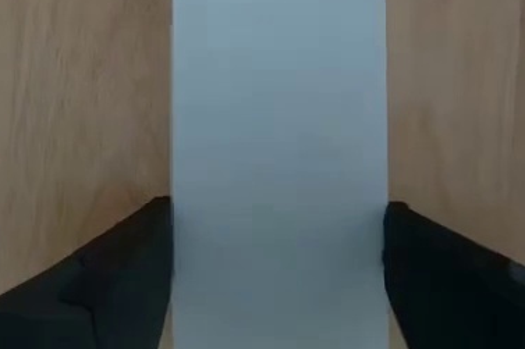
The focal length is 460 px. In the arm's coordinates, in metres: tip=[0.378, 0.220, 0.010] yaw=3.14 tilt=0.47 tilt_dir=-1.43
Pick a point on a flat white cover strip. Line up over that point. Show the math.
Flat white cover strip: at (277, 100)
Spot straight below the gripper: (276, 220)
Offset right in the image ≈ 0.001 m
Offset up in the image ≈ 0.028 m
Image right, in the arm's axes = (cos(yaw), sin(yaw)) = (cos(3.14), sin(3.14)) = (-1.000, 0.002)
Image up, in the arm's axes = (-sin(yaw), cos(yaw)) = (-0.002, -1.000)
Move = offset right · image right + offset up · image up = 0.001 · (-1.000, 0.002) + 0.028 · (-0.002, -1.000) = (-0.001, -0.028) m
Goal = tip + move = (0.378, 0.220) + (-0.001, -0.028) = (0.377, 0.192) m
Distance to move = √((-0.001)² + (-0.028)²) = 0.028 m
Lined up before moving (within 0.02 m)? 0.028 ≥ 0.02, so no
